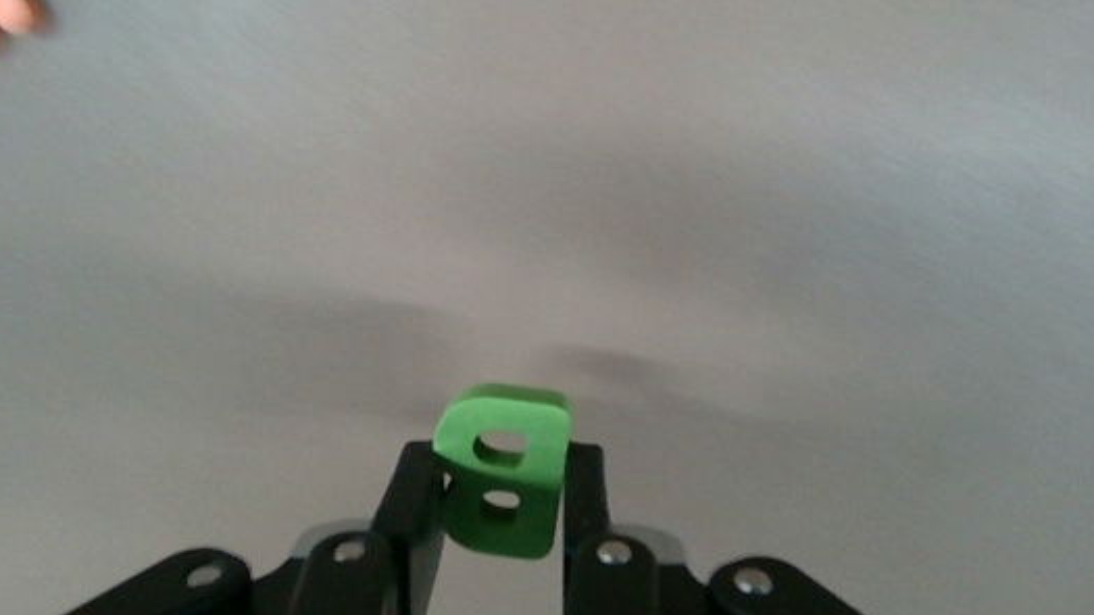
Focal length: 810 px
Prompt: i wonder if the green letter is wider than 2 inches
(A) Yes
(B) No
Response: B

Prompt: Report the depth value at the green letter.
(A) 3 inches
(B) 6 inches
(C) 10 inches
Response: B

